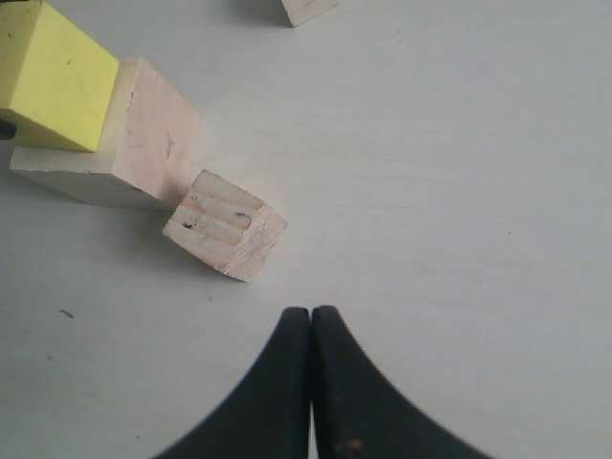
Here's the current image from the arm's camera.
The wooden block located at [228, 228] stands 51 millimetres high.
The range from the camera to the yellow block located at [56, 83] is 251 millimetres.
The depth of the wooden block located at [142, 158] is 306 millimetres.
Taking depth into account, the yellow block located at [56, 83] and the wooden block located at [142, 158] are 69 millimetres apart.
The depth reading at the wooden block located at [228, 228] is 284 millimetres.
